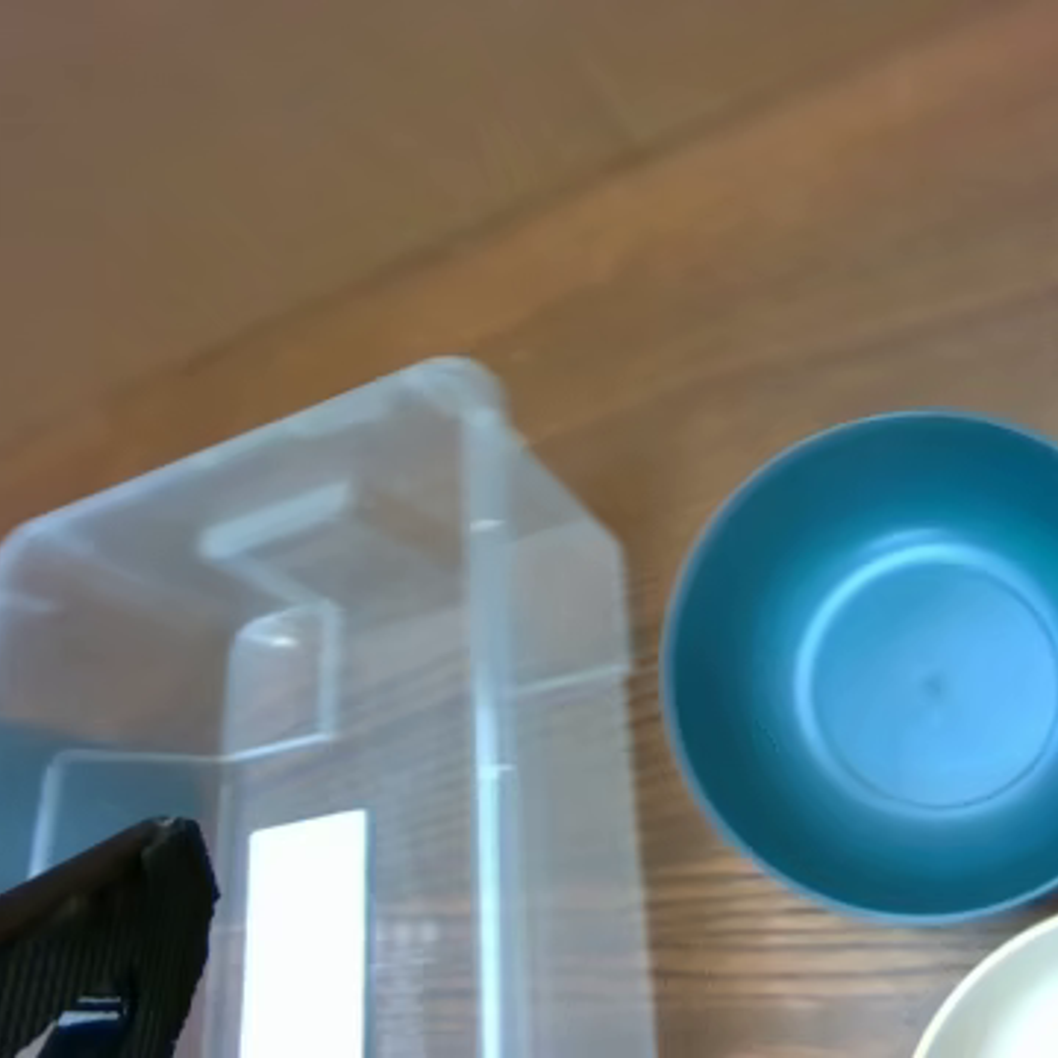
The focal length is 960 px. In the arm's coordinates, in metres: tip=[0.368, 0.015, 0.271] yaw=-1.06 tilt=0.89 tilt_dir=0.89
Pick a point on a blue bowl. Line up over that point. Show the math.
Blue bowl: pixel (930, 633)
Spot straight below the gripper: (969, 895)
Error right in the image: about -0.011 m
Error up in the image: about 0.095 m
Image right, in the arm's axes = (cos(yaw), sin(yaw)) = (cos(-1.06), sin(-1.06)) = (0.489, -0.872)
Image up, in the arm's axes = (-sin(yaw), cos(yaw)) = (0.872, 0.489)
Move = error right * image right + error up * image up = -0.011 * (0.489, -0.872) + 0.095 * (0.872, 0.489) = (0.077, 0.056) m
Target = tip + move = (0.368, 0.015) + (0.077, 0.056) = (0.445, 0.071) m
Length of the move = sqrt(0.077^2 + 0.056^2) = 0.095 m
Lined up already (within 0.02 m)? 0.095 >= 0.02, so no
